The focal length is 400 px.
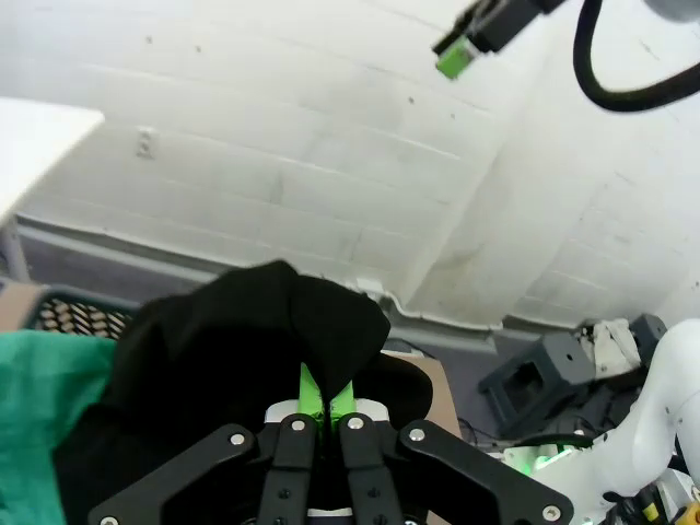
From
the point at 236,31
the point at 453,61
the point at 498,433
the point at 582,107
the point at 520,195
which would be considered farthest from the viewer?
the point at 498,433

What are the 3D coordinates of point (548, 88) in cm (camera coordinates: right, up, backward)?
(65.0, 57.9, -109.6)

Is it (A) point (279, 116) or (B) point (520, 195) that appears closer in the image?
(A) point (279, 116)

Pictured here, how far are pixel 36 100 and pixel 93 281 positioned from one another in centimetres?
79.1

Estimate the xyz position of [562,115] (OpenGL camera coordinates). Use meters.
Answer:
(0.734, 0.515, -1.164)

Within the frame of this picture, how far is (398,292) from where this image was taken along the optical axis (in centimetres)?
179.1

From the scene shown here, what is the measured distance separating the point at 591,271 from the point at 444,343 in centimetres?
92.2

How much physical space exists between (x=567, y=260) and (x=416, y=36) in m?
1.344

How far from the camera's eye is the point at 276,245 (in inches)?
63.51

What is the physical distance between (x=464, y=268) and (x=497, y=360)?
2.017 ft

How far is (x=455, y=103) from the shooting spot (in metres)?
1.239

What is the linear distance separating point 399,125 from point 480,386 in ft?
3.904

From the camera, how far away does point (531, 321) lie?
2124 millimetres

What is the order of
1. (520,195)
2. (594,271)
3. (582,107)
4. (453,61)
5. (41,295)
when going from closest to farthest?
(41,295) < (453,61) < (582,107) < (520,195) < (594,271)

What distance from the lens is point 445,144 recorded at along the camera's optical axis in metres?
1.344

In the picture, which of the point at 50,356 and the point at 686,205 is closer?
the point at 50,356

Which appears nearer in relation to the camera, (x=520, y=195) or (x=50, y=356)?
(x=50, y=356)

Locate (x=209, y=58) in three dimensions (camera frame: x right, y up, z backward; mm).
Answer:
(-445, 654, -1086)

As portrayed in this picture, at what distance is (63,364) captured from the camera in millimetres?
223

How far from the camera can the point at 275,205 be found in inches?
58.23

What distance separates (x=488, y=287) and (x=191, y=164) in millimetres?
1322

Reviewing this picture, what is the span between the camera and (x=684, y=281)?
6.626 feet

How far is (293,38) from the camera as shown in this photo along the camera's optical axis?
1.073 metres
